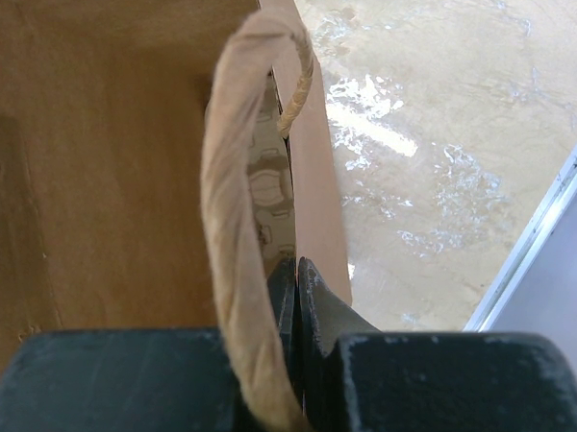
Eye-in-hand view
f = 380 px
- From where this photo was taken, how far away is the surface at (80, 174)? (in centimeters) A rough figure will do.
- 20 centimeters or so.
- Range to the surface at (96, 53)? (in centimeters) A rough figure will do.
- The depth is 22 centimeters.
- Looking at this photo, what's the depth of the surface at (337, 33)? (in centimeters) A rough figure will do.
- That's 40 centimeters.
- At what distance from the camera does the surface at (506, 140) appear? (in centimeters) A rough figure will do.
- Roughly 40 centimeters.
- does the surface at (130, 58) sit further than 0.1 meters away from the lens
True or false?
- true
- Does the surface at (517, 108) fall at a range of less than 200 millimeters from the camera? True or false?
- false
